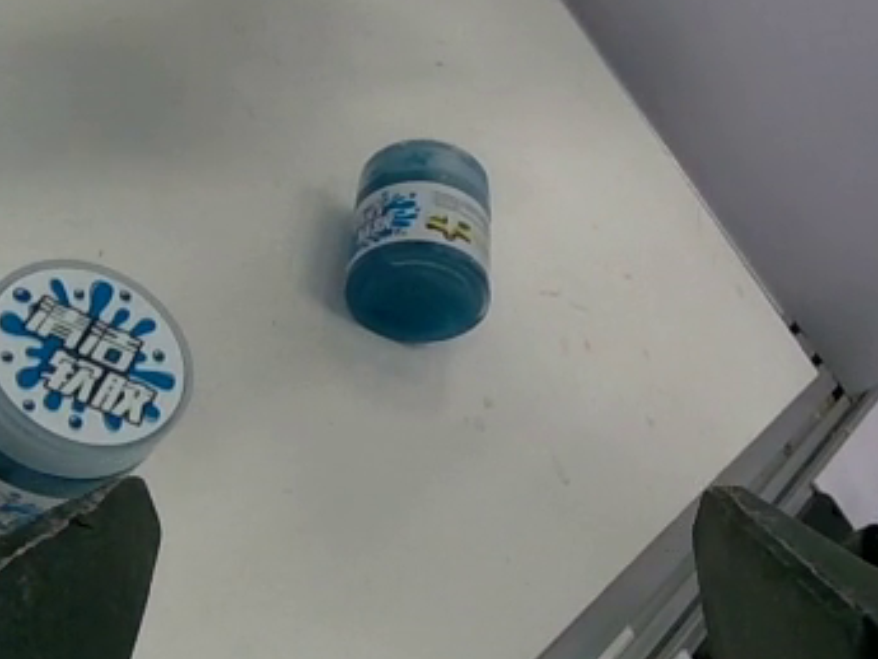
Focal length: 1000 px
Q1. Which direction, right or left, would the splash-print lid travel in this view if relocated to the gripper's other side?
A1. right

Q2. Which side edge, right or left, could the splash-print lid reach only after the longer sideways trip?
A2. right

